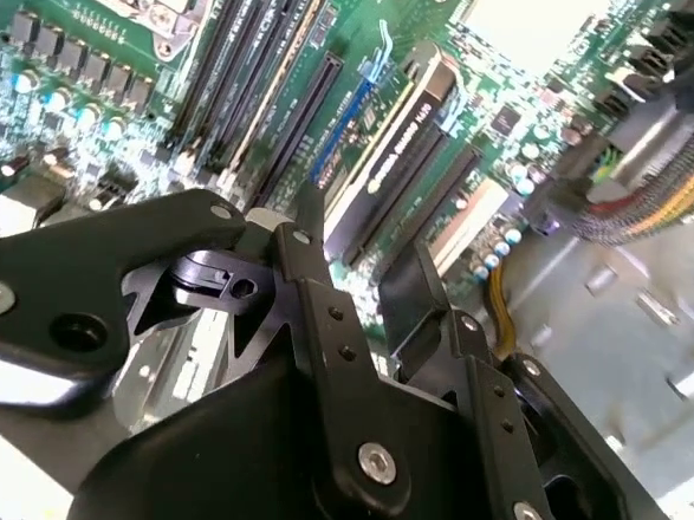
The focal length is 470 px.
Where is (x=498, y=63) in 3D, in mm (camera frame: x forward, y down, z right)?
(215, -91, 70)

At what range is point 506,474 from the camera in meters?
0.073

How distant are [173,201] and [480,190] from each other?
0.178 meters

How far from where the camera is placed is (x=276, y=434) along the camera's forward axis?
0.069m

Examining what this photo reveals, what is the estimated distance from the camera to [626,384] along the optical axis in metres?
0.177

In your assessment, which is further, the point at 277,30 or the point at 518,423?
the point at 277,30

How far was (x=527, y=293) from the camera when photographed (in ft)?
0.808

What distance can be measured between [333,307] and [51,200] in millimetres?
200

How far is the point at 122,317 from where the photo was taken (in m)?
0.068

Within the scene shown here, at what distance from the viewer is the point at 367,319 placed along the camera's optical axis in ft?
0.938

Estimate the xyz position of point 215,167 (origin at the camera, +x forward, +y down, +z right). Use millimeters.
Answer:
(223, -45, -63)

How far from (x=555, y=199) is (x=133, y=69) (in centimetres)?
19.4

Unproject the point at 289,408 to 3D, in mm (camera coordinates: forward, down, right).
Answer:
(74, 24, -9)

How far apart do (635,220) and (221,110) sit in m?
0.181

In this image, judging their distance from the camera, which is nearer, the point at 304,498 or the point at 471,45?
the point at 304,498

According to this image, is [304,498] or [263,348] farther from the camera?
[263,348]

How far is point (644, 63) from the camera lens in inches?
8.32

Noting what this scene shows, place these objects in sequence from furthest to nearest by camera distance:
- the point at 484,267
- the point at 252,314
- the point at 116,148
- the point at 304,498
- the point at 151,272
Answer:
the point at 484,267
the point at 116,148
the point at 252,314
the point at 151,272
the point at 304,498

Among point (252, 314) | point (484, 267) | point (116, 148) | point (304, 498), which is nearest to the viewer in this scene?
point (304, 498)

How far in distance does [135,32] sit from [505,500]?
222 millimetres

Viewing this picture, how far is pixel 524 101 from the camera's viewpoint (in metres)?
0.224

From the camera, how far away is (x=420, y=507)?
67 millimetres
